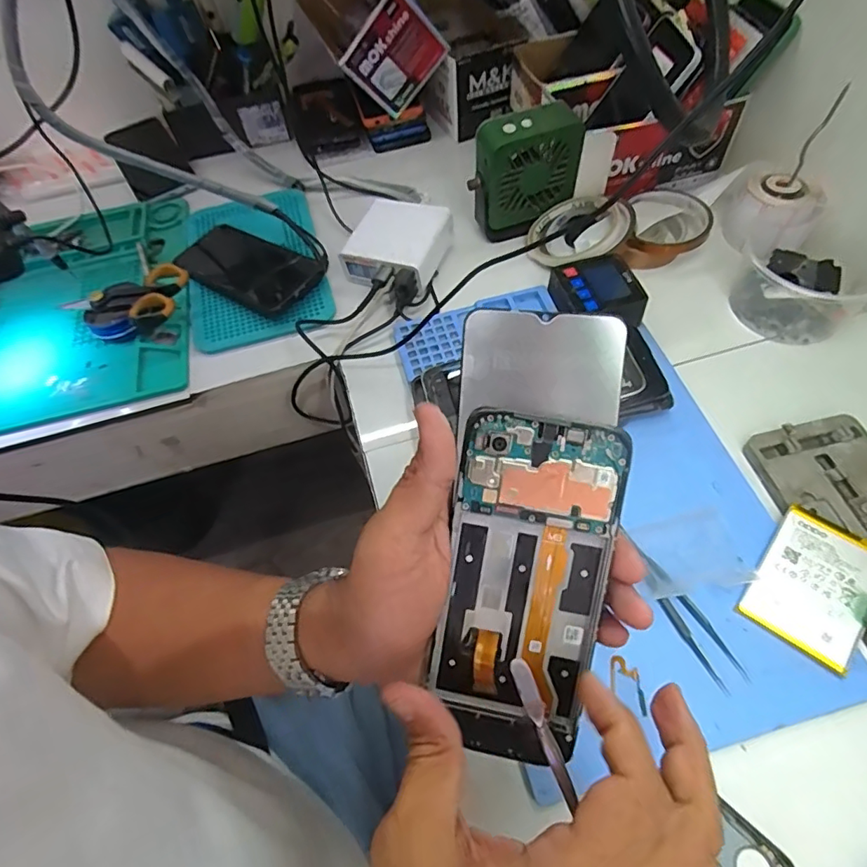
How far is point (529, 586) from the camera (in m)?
0.235
